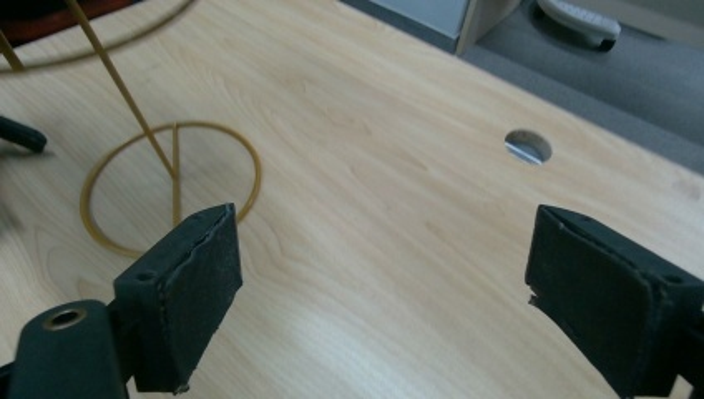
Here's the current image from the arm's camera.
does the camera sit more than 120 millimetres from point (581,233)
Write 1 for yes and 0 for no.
0
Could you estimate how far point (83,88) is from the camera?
407 millimetres
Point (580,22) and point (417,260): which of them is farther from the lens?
Point (580,22)
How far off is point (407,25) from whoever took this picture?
1568 millimetres
